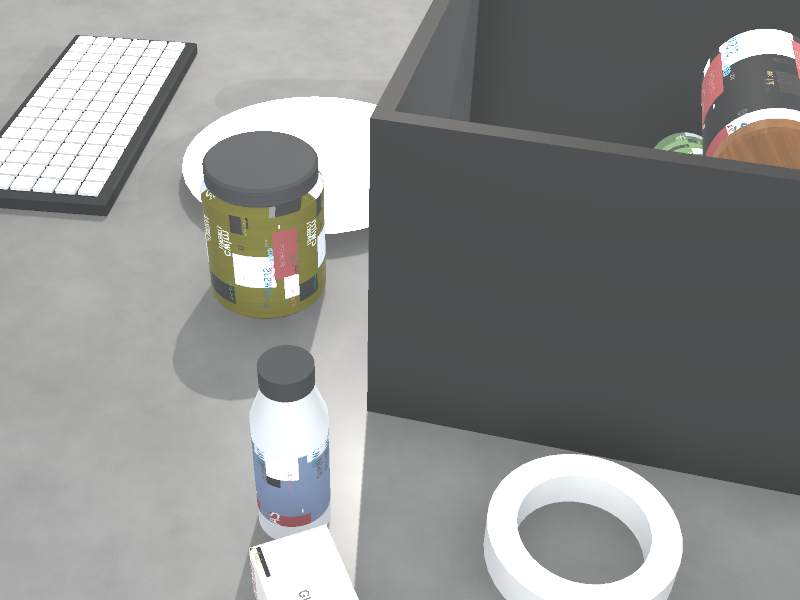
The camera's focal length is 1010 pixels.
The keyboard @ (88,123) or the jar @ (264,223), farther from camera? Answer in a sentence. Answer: Given the keyboard @ (88,123) and the jar @ (264,223), the farther one from the lens is the keyboard.
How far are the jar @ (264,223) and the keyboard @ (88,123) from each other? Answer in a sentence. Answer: The distance of the jar @ (264,223) from the keyboard @ (88,123) is about 12.7 inches.
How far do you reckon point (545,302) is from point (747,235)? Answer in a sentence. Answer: A string stretched from point (545,302) to point (747,235) would measure 4.6 inches.
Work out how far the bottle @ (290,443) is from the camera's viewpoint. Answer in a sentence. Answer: The bottle @ (290,443) lies at roughly 21.0 inches from the camera.
